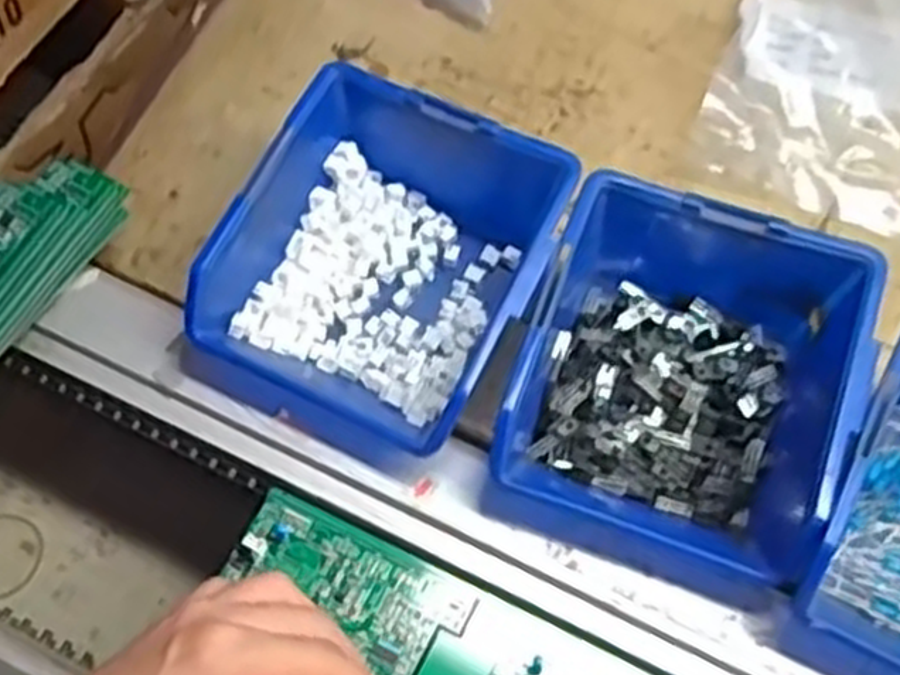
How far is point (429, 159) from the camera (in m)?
0.389
